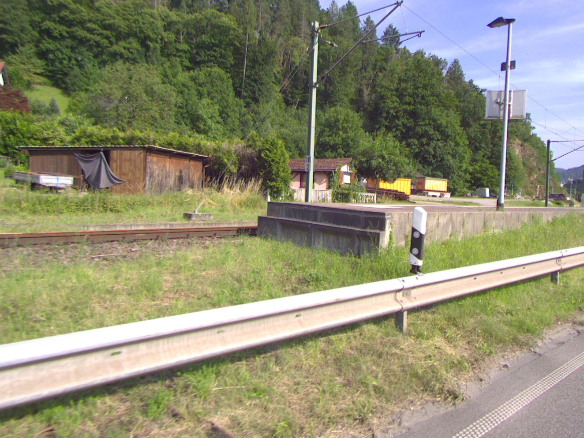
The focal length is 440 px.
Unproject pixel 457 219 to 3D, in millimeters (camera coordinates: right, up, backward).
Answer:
(3191, -11, -8384)

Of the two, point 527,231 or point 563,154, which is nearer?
point 527,231

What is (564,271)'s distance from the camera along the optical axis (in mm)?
7503

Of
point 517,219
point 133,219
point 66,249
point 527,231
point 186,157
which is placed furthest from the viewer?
point 186,157

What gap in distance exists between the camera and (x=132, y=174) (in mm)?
21351

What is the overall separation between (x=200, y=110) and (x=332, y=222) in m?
68.9

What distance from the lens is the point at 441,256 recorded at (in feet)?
22.0

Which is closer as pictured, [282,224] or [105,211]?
[282,224]

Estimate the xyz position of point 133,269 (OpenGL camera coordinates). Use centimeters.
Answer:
(-207, -63, -582)

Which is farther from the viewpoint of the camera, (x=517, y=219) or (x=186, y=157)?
(x=186, y=157)

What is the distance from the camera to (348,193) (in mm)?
28990

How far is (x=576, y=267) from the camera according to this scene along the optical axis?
7.68 metres

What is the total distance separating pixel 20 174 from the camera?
20.3 meters

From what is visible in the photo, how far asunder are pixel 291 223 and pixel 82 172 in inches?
722

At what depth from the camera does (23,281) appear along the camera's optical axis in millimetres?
4937

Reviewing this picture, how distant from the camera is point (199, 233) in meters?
8.99

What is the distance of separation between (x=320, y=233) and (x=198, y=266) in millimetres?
2463

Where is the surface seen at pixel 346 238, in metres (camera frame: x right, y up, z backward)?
(0.92, -0.32, -7.43)

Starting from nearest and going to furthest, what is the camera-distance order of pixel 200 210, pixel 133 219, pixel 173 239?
1. pixel 173 239
2. pixel 133 219
3. pixel 200 210

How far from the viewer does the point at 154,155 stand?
71.1 ft

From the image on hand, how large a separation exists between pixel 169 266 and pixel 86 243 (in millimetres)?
1900

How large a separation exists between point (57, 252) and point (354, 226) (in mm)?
4462

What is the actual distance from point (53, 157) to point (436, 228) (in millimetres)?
22305
